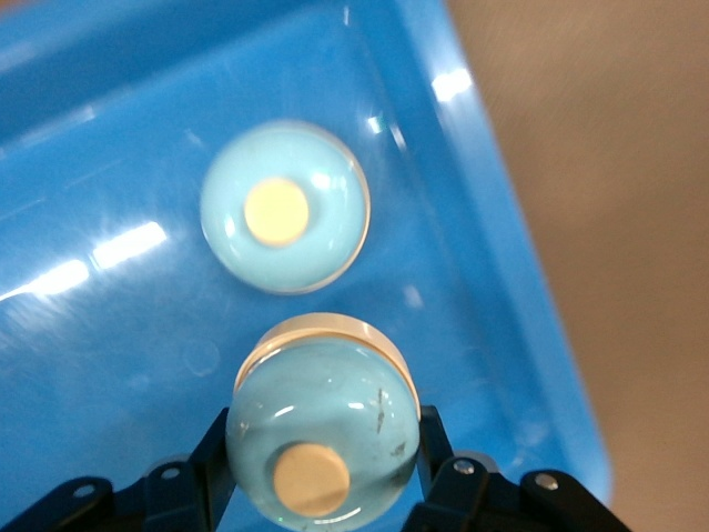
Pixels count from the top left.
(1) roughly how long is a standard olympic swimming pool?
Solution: it's 50 metres long.
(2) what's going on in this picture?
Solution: a black gripper is around a shiny light blue rounded object with a tan rim and tan circle, with a similar light blue round piece beside it in a blue plastic tray on a brown surface.
(3) Tell me the distance between the camera and the point at <295, 277>. Use a full sentence.
Solution: The point at <295, 277> appears at a camera distance of 0.148 m.
(4) Camera distance of the point at pixel <322, 444>? Use a full sentence.
Solution: The point at pixel <322, 444> is at a depth of 0.114 m.
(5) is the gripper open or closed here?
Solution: its jaws are apart, with a light blue rounded object between them.
(6) Along the viewing direction, how far away is the point at <72, 297>? Use a full sentence.
Solution: From the viewpoint of this photo, the point at <72, 297> is 0.179 m away.
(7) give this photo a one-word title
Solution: gripping
